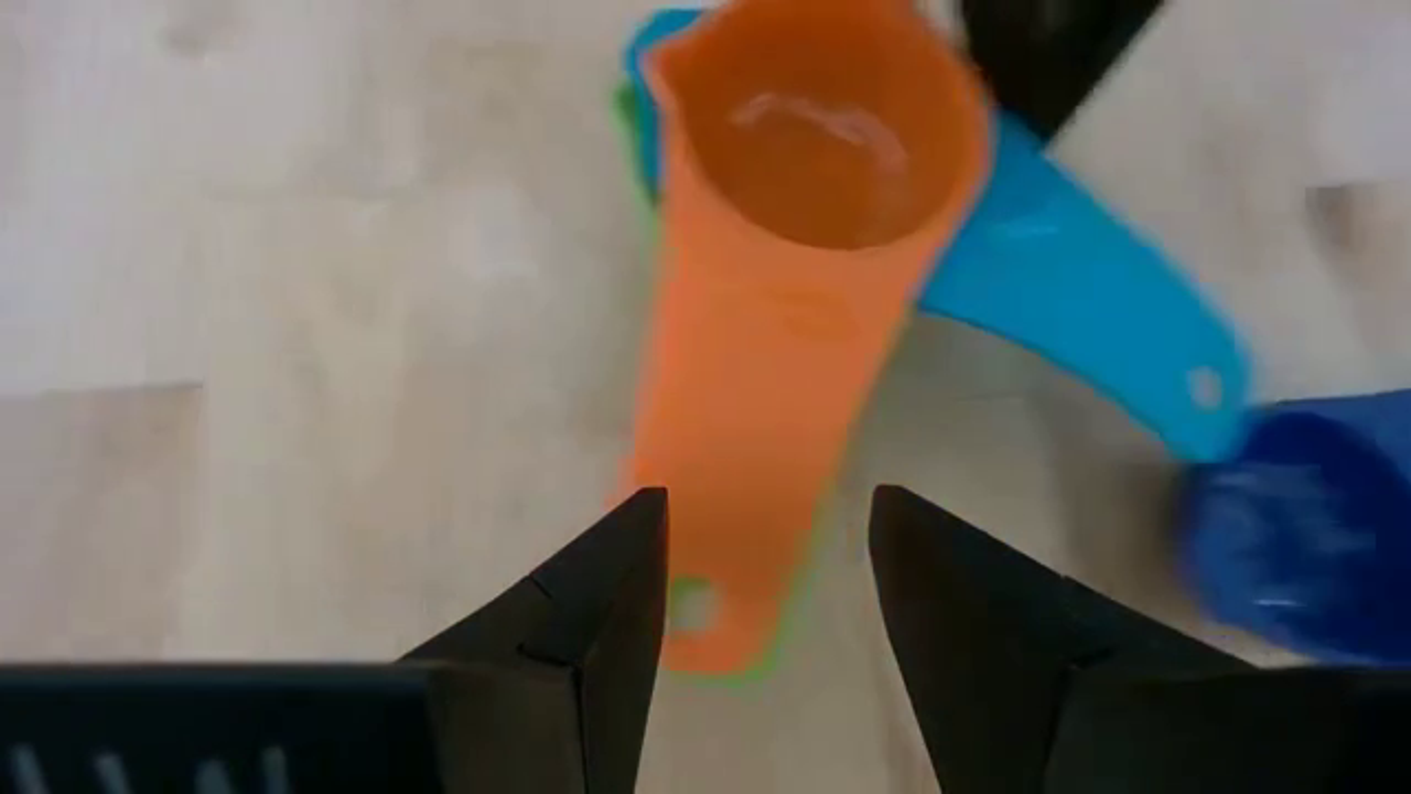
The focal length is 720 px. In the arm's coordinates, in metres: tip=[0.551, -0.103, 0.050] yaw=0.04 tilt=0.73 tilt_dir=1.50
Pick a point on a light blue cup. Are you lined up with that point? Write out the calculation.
Light blue cup: at (1050, 276)
Spot straight below the gripper: (761, 547)
Offset right in the image ~ 0.051 m
Offset up in the image ~ 0.046 m
Image right, in the arm's axes = (cos(yaw), sin(yaw)) = (cos(0.04), sin(0.04)) = (0.999, 0.040)
Image up, in the arm's axes = (-sin(yaw), cos(yaw)) = (-0.040, 0.999)
Move = offset right * image right + offset up * image up = 0.051 * (0.999, 0.040) + 0.046 * (-0.040, 0.999) = (0.049, 0.048) m
New position = tip + move = (0.551, -0.103) + (0.049, 0.048) = (0.600, -0.055) m
Distance to move = sqrt(0.049**2 + 0.048**2) = 0.069 m
Lined up (within 0.02 m)? 0.069 >= 0.02, so no
